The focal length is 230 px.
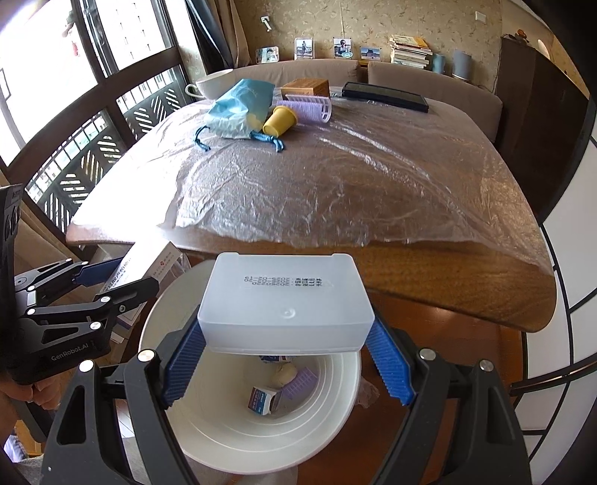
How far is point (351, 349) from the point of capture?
0.107m

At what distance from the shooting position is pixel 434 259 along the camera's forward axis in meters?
0.145

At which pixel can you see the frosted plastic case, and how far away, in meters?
[286,302], 0.109 meters

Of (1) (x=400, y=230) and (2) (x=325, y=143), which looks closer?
(1) (x=400, y=230)

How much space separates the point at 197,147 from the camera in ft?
0.963

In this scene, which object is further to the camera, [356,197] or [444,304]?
[356,197]

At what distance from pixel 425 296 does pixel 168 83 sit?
179.2cm

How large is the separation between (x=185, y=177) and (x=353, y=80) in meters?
1.291

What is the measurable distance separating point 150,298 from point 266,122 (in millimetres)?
233

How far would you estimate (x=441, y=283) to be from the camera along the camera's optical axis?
13.5cm

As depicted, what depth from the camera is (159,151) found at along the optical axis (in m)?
0.329

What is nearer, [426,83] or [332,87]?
[332,87]

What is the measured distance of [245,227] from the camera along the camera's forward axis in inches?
7.46

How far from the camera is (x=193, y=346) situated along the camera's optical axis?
89 mm

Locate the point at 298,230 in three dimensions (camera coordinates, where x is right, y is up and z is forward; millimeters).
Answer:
(9, 17, 179)

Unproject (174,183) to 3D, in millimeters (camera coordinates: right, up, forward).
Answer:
(-137, 85, 250)

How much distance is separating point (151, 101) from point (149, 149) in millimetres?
1226

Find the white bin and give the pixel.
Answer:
[239,440]

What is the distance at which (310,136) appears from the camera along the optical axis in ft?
0.843

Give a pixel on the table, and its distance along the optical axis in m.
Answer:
(429, 276), 0.140 m
